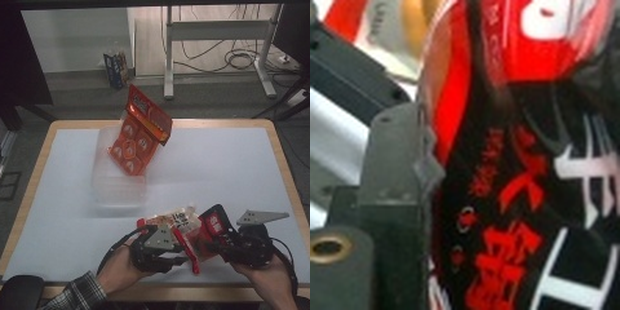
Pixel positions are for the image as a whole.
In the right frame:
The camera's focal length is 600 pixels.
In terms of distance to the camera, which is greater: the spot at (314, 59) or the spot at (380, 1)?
I think the spot at (380, 1).
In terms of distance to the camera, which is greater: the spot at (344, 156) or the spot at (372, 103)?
I think the spot at (344, 156).
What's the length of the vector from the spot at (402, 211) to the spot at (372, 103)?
About 9.0 cm, straight-line.
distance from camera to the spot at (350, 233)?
7.8 cm from the camera.
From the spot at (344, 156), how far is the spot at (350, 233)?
~15.2 cm
